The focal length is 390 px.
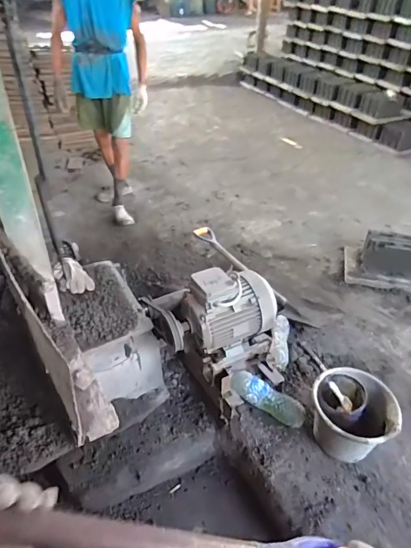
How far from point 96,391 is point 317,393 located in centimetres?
78.2

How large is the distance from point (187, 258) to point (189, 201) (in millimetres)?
577

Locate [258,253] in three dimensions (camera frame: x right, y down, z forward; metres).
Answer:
(0.276, -0.110, 2.037)

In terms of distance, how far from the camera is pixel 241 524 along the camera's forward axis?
127.6 cm

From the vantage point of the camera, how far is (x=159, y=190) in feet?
8.367

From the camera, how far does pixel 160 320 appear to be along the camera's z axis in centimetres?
129.7

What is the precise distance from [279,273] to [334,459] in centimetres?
90.9

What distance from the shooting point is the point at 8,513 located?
1.300 feet

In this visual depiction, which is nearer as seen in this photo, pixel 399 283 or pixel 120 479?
pixel 120 479

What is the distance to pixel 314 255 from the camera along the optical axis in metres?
2.129

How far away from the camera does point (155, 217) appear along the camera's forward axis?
88.36 inches

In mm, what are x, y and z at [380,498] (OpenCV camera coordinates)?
(516, 660, 1146)

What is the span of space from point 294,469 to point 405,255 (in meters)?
1.108

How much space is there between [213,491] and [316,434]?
398 millimetres

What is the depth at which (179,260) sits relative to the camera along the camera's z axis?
2.016 metres

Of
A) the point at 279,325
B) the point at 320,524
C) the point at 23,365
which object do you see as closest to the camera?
the point at 23,365

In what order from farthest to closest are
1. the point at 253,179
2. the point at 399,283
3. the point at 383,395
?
the point at 253,179, the point at 399,283, the point at 383,395

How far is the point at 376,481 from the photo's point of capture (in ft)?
3.872

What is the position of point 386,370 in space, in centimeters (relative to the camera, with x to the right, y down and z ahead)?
(71.8, 38.2, 154.0)

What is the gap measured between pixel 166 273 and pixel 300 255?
756mm

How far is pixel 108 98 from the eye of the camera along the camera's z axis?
6.437 feet

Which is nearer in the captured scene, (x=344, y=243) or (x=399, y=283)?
(x=399, y=283)

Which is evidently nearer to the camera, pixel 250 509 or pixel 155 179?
pixel 250 509
